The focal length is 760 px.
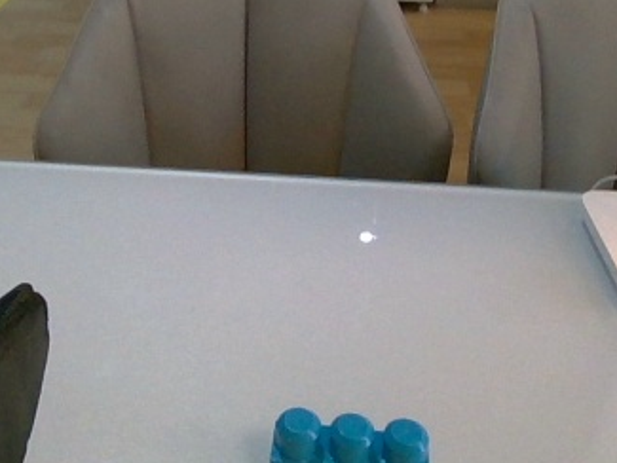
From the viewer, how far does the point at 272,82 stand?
90.4 centimetres

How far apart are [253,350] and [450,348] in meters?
0.156

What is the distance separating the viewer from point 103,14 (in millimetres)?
846

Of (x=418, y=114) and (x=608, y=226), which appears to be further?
(x=418, y=114)

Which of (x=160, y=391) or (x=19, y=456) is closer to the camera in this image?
(x=19, y=456)

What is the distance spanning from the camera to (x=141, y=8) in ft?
2.796

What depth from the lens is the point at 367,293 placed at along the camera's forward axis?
0.669 m

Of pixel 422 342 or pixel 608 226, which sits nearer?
pixel 422 342

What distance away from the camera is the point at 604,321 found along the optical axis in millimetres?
653

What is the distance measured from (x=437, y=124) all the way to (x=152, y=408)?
18.89 inches

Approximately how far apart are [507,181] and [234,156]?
1.094 feet

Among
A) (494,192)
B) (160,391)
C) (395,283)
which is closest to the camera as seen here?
(160,391)

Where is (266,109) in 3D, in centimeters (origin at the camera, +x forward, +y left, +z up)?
(92.0, 5.1, 15.1)

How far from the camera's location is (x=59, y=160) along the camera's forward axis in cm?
85.2

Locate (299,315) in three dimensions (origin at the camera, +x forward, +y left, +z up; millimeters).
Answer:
(641, 8, -69)

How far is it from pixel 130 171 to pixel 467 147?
0.425 meters

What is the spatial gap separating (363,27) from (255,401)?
479 millimetres

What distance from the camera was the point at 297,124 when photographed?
0.923 metres

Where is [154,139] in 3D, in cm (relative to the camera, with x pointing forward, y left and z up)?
(91.9, 18.9, 11.3)

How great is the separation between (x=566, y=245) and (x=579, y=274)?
0.136 feet

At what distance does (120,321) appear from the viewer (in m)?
0.625

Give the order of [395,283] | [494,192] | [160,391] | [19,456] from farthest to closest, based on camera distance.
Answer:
[494,192] → [395,283] → [160,391] → [19,456]

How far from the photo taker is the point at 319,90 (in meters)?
0.899
